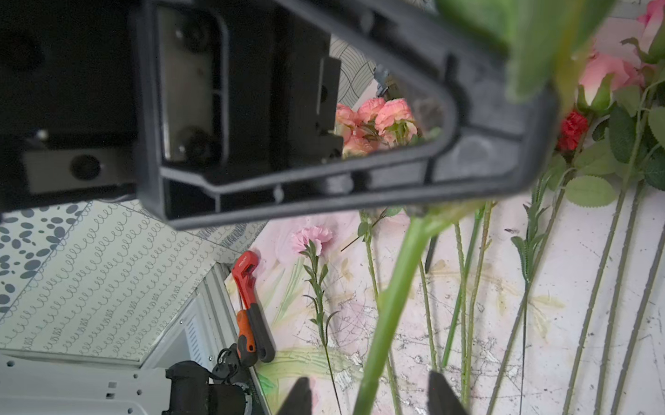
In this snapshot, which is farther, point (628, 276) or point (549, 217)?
point (549, 217)

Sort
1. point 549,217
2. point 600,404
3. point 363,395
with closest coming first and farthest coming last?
1. point 363,395
2. point 600,404
3. point 549,217

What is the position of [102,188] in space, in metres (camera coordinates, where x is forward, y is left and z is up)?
(0.085, 0.057, 0.004)

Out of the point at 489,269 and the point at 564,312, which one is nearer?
the point at 564,312

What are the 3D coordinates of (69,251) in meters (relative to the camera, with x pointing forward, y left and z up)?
(0.591, 0.449, -0.072)

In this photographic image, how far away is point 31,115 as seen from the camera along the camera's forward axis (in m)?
0.069

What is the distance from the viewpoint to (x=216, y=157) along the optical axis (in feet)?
0.266

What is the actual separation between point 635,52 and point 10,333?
3.278 feet

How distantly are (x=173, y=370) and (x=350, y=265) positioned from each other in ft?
0.898

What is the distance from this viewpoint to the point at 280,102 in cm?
8.7

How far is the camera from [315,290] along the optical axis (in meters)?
0.485

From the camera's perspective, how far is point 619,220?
28.9cm

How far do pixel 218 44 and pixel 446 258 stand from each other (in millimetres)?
376

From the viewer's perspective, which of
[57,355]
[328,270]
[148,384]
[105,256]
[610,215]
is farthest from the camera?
[57,355]

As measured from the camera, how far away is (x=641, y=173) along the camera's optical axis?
27.2 centimetres

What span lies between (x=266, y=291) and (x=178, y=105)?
55.5 centimetres

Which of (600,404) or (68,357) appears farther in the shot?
(68,357)

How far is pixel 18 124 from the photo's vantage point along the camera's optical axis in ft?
0.225

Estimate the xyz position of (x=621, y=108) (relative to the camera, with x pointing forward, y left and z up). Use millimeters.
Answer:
(286, -292, 93)

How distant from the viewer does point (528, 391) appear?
0.937ft

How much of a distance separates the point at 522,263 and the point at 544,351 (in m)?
0.084

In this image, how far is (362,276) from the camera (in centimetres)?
46.8

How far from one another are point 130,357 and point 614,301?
0.900 m
